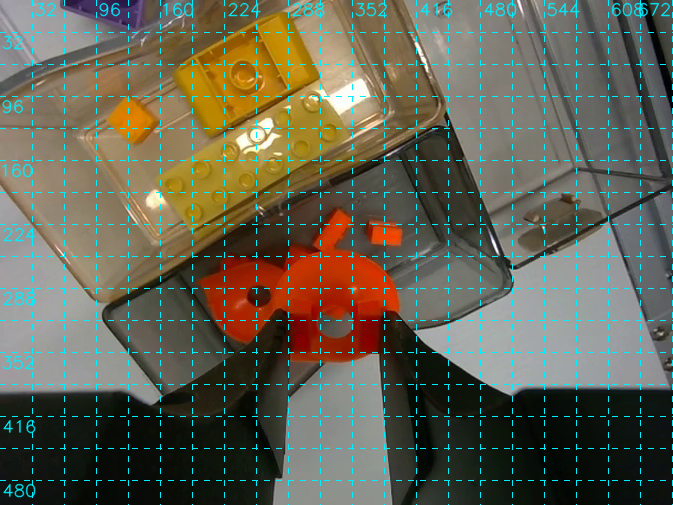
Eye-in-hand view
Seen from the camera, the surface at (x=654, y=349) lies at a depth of 274 millimetres.
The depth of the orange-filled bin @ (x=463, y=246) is 227 millimetres.
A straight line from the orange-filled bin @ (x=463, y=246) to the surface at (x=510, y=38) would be 110 millimetres long.
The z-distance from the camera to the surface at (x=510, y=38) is 211 millimetres.
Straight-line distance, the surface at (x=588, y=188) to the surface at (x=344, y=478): 235 millimetres.
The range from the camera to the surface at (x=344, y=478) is 281 millimetres.
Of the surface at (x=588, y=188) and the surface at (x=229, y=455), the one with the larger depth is the surface at (x=588, y=188).
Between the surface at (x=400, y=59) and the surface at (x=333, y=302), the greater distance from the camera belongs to the surface at (x=400, y=59).
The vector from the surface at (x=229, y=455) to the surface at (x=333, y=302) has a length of 86 millimetres.
